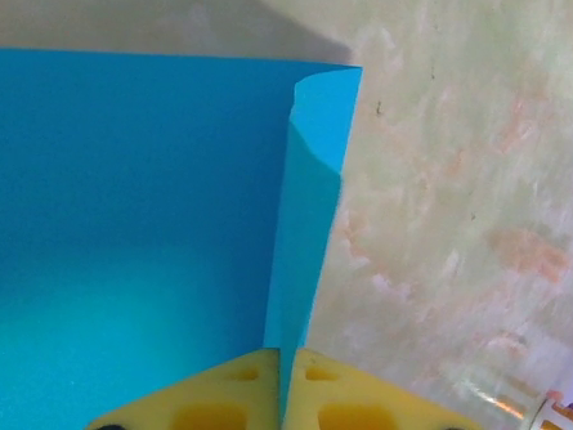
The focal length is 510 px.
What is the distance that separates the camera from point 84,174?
0.094 meters

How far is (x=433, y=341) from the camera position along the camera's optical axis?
0.261 metres

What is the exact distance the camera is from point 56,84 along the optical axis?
0.085m

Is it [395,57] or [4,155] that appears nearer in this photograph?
[4,155]

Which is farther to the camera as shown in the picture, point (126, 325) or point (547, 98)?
point (547, 98)

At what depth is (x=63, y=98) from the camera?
87 millimetres

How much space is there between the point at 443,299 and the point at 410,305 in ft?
0.111

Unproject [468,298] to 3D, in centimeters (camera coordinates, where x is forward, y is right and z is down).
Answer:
(27.5, 9.7, 4.4)

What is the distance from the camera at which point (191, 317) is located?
0.127m

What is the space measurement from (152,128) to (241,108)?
0.023 meters

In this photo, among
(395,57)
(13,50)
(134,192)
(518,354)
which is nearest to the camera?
(13,50)

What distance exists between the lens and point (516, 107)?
23.1 centimetres

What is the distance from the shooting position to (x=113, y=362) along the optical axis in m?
0.116

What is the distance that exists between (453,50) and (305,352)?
13.1cm

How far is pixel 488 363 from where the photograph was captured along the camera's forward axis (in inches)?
13.78

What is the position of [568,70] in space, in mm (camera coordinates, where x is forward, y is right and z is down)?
(260, 146, -75)

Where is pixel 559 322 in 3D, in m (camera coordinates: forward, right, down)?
(0.469, 0.248, 0.097)

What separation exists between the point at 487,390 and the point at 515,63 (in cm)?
25.2

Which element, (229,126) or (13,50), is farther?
(229,126)

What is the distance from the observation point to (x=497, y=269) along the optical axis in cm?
29.3

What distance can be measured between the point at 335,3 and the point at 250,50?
3.0 cm

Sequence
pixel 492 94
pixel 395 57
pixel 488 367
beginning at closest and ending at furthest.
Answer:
pixel 395 57 < pixel 492 94 < pixel 488 367

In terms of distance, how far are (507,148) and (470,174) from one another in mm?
35
